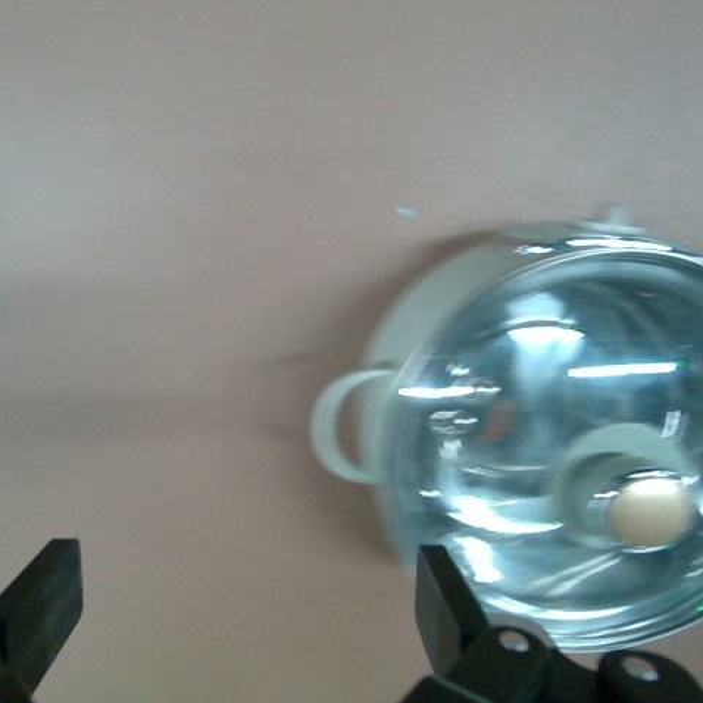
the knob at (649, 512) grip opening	3.8 centimetres
